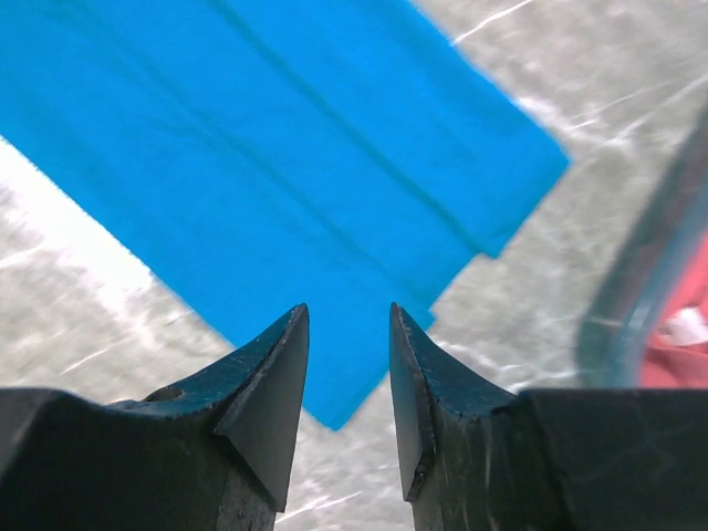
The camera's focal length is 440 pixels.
how far between point (x=250, y=428) and point (x=541, y=498)
[inches] Round it.
Answer: 2 inches
How far is point (x=271, y=142) from me, looking through this camera, in inches? Round it.
Answer: 11 inches
Measure how far point (x=60, y=270) and point (x=271, y=142) are from each other. [inches] Round it.
Answer: 6 inches
Find the real distance, not the image one, between point (x=569, y=312) and point (x=663, y=177). [inches] Round it.
Answer: 5 inches
What's the camera's distance to point (x=250, y=428), in inches? Round it.
Answer: 3 inches
